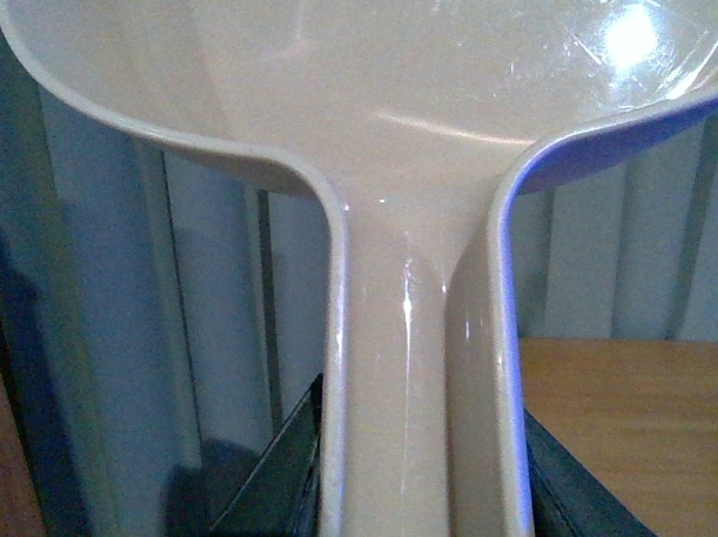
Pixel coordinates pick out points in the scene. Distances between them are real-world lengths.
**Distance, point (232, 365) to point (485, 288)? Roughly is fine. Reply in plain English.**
Just about 757 mm.

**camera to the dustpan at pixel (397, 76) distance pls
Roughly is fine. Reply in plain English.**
Depth: 169 mm.

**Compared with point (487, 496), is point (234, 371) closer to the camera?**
no

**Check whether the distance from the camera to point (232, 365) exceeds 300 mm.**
yes

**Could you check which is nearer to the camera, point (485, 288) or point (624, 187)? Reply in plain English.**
Pretty sure it's point (485, 288).

